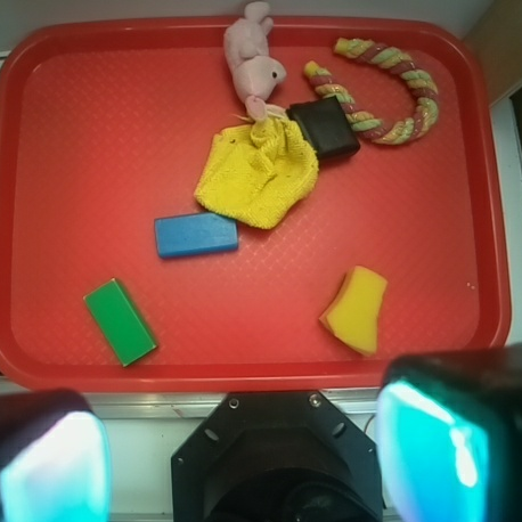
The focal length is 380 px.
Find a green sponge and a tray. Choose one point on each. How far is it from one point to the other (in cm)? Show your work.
Green sponge: pixel (122, 323), depth: about 27.3 cm
Tray: pixel (49, 137), depth: about 29.9 cm
Gap across the image: about 16.4 cm
Depth gap = 29.9 - 27.3 = 2.6 cm
Total distance = sqrt(gap across the image^2 + depth gap^2) = sqrt(16.4^2 + 2.6^2) = 16.6 cm
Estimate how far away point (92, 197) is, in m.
0.30
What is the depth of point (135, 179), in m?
0.30
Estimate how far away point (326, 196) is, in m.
0.30
